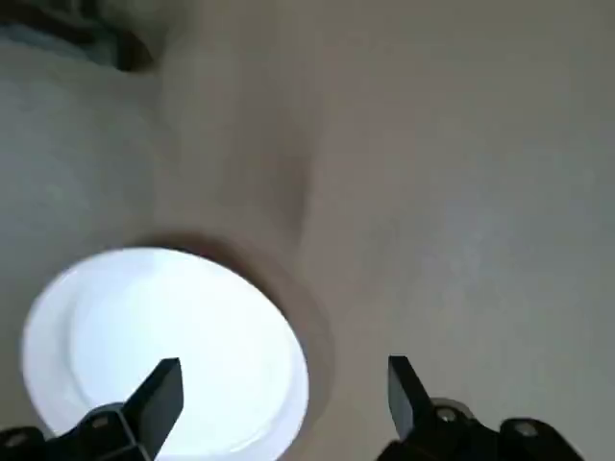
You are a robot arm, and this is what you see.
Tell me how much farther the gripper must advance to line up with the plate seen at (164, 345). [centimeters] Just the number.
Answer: 9.3
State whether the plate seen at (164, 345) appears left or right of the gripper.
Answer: left
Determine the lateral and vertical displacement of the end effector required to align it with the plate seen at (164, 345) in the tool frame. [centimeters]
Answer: left 9.0 / down 3.4
